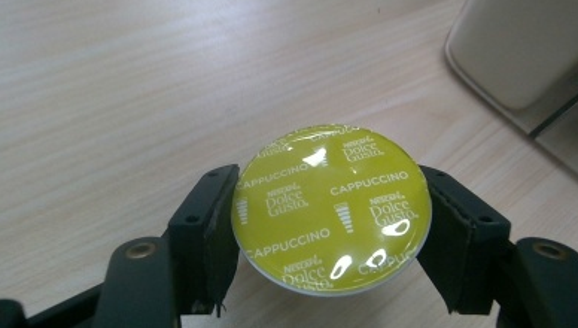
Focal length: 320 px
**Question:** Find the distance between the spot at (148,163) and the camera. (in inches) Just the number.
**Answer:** 5.8

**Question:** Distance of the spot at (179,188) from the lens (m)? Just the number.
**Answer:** 0.143

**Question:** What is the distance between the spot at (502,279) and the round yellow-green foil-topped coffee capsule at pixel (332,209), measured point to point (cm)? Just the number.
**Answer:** 3.8

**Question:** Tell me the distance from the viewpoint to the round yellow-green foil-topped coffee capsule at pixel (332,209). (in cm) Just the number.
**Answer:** 7.8

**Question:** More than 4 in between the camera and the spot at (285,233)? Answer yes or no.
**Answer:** No.

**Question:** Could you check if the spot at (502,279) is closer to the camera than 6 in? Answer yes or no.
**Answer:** Yes.

